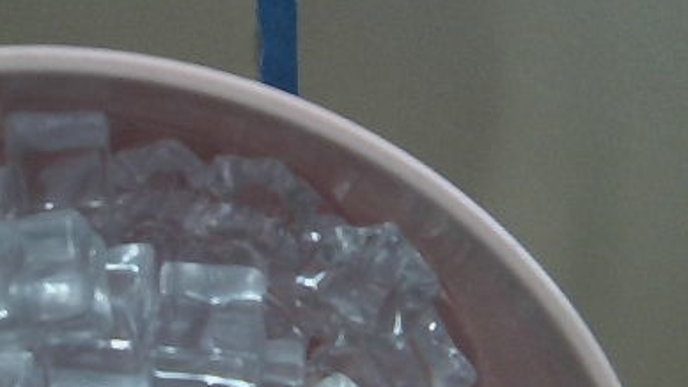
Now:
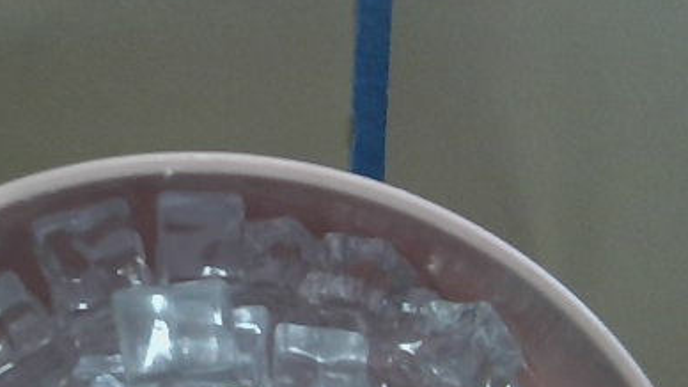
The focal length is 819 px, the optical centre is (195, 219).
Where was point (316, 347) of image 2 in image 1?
[208, 287]
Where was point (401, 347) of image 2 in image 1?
[300, 280]
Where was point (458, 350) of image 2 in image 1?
[359, 279]
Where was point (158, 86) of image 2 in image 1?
[37, 5]
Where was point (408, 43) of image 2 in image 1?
out of view
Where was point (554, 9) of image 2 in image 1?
out of view
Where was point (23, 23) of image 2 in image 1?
out of view
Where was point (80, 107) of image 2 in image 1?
out of view
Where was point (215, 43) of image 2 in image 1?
out of view
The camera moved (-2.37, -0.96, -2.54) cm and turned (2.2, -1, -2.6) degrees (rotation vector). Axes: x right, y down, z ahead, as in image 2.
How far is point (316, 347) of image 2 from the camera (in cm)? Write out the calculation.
In image 1: (208, 287)
Lens distortion: small
Without the rotation = (208, 287) rotated by (-2.2, 1, 2.6) degrees = (219, 320)
Shift in x = 219 − 316 = -97 px
Pixels from centre = 219 − 195 = 24 px
Depth = (focal length × move right − pixels from centre × move ahead) ÷ shift = (819 × (-2.37) − 24 × (-2.54)) ÷ (-97) = (-1941.03 − (-60.96)) ÷ (-97) = -1880.07 ÷ (-97) = 19.4 cm
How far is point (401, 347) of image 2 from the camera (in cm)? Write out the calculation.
In image 1: (300, 280)
Lens distortion: small
Without the rotation = (300, 280) rotated by (-2.2, 1, 2.6) degrees = (311, 317)
Shift in x = 311 − 401 = -90 px
Pixels from centre = 311 − 195 = 116 px
Depth = (focal length × move right − pixels from centre × move ahead) ÷ shift = (819 × (-2.37) − 116 × (-2.54)) ÷ (-90) = (-1941.03 − (-294.64)) ÷ (-90) = -1646.39 ÷ (-90) = 18.3 cm
